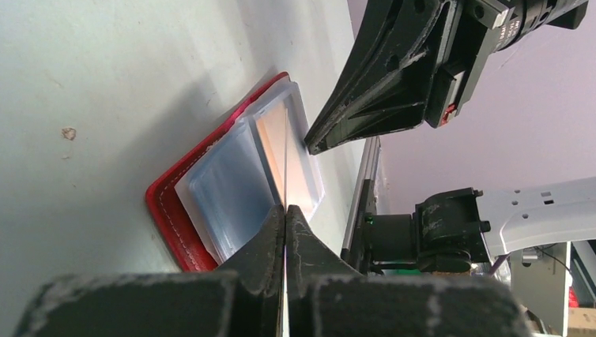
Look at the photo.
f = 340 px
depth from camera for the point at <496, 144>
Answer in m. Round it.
0.67 m
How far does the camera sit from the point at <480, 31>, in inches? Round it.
7 in
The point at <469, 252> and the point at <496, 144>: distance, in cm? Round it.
37 cm
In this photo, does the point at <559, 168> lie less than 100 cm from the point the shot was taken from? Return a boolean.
true
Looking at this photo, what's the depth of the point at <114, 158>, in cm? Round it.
11 cm
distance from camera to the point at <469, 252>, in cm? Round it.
39 cm
